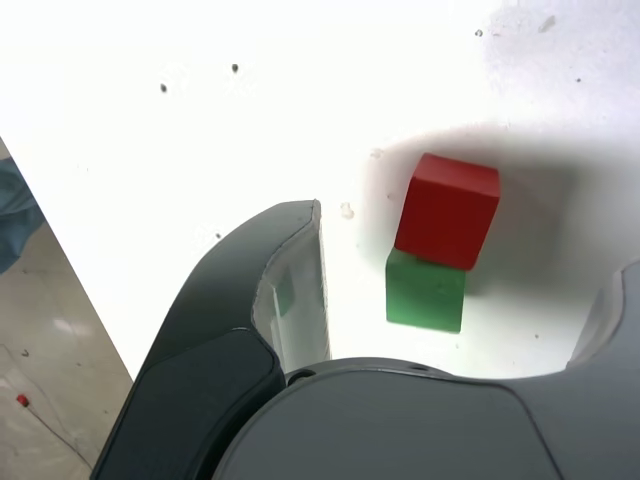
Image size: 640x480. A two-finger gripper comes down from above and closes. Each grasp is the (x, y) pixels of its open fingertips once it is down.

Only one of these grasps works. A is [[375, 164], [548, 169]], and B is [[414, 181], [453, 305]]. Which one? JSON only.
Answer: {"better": "A", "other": "finger_hits_object"}

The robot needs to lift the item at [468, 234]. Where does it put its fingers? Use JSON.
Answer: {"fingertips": [[380, 224], [496, 249]]}

